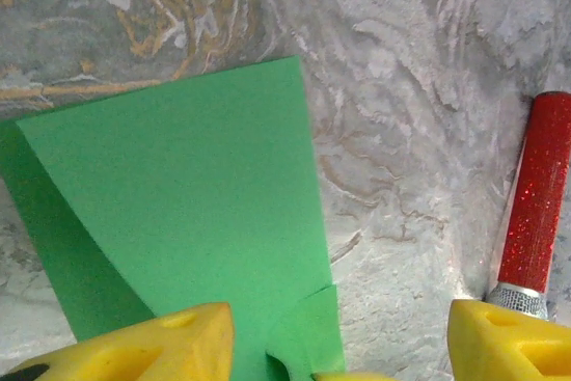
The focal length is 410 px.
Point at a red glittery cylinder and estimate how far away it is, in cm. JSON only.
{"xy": [550, 129], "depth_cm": 37.0}
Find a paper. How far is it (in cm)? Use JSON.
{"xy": [186, 178], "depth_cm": 12.8}
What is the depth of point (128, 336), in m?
0.074
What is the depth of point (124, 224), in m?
0.114
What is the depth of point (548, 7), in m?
0.404
